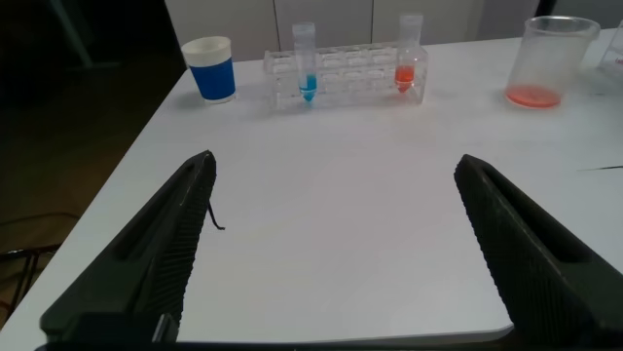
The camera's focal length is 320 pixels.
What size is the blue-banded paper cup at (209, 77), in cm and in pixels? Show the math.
Actual span ~ 10.8 cm
Endpoints: (205, 37), (212, 102)
Apparent span = sqrt((212 - 205)**2 + (102 - 37)**2) = 65 px
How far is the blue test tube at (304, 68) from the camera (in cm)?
44.5
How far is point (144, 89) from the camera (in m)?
2.574
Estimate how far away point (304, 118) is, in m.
0.477
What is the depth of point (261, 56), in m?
1.366
